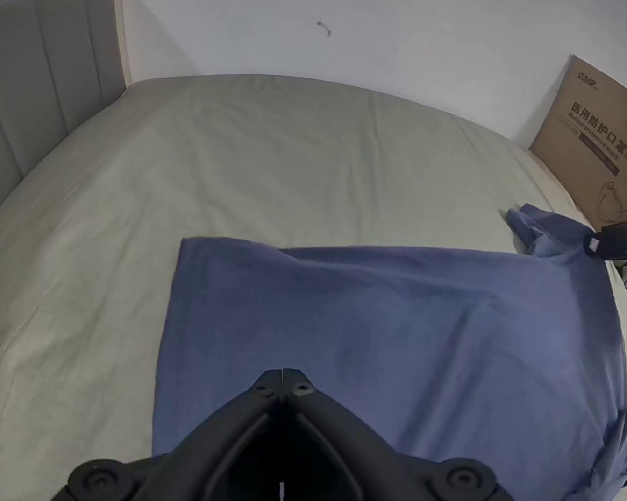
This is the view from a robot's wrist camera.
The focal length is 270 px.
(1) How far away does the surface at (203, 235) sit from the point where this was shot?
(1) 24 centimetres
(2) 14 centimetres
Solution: 1
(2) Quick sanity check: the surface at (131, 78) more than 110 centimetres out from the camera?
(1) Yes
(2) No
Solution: 2
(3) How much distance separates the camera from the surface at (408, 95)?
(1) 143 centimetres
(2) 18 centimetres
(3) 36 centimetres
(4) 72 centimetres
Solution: 4
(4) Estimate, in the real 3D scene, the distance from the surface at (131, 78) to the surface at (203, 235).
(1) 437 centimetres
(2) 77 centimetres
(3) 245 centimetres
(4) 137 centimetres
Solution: 2
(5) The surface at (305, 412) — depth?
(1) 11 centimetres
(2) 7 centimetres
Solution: 2
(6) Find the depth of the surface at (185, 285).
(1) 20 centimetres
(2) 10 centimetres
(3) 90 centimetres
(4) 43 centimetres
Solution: 1
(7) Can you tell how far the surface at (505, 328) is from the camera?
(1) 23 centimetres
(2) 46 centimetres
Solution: 1
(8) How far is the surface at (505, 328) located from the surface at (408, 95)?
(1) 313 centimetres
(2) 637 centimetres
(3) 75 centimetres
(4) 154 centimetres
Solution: 3
